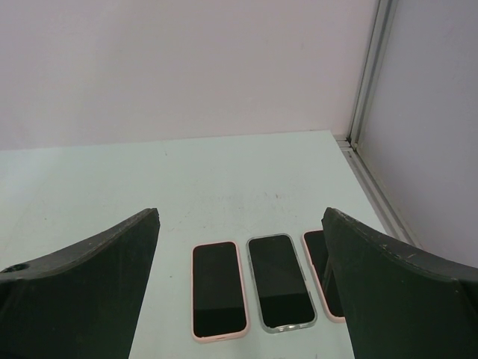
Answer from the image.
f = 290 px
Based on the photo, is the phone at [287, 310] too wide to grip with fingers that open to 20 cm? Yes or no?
No
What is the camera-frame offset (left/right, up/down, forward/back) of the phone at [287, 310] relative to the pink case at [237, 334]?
Right: 6.7 cm, then up: 2.3 cm, then forward: 2.0 cm
